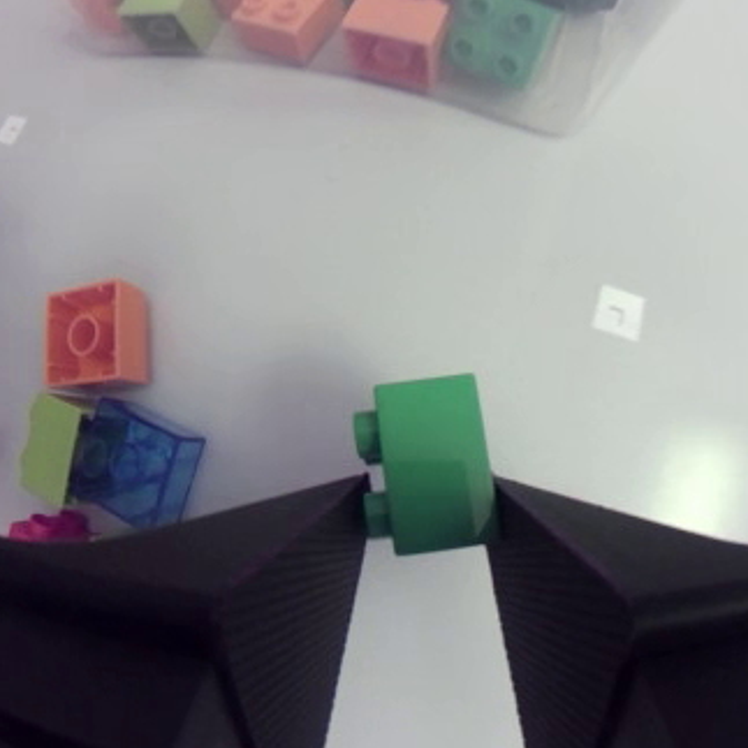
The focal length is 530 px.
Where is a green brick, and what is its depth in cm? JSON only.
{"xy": [434, 455], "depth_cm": 9.8}
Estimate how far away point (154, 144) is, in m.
0.174
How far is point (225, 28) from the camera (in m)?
0.155
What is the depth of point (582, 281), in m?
0.166
